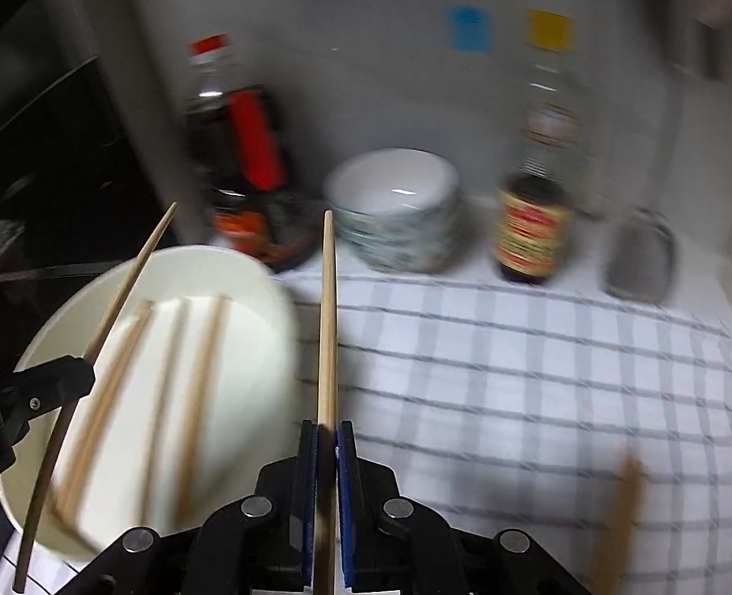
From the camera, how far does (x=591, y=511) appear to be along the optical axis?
0.653ft

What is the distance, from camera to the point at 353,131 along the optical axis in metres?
0.382

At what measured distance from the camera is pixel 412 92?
0.337 meters

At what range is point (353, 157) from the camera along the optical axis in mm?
404

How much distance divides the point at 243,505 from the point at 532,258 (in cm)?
32.5

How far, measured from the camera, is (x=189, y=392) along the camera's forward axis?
0.902ft

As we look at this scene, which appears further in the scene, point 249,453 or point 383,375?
point 383,375

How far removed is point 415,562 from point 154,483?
0.805ft

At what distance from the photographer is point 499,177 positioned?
38.1 centimetres

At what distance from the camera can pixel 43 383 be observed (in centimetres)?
11.0

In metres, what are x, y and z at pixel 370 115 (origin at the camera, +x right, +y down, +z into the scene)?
(0.009, -0.193, 0.364)

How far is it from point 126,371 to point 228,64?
0.304m

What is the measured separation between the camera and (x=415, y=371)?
0.298 meters

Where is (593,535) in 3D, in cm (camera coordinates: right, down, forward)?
(16.6, 15.5, 18.6)

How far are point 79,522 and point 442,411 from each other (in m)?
0.308

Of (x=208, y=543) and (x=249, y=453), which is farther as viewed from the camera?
(x=249, y=453)

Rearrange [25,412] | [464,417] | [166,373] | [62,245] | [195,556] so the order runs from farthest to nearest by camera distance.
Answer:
[62,245] → [166,373] → [464,417] → [25,412] → [195,556]

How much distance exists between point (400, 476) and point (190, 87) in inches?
18.07

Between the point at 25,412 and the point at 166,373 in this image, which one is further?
the point at 166,373

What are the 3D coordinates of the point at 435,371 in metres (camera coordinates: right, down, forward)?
(0.057, 0.059, 0.296)

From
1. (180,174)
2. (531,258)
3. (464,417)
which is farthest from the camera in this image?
(180,174)

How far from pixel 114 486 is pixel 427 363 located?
27.6 cm

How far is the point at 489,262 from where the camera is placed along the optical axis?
38.5 centimetres
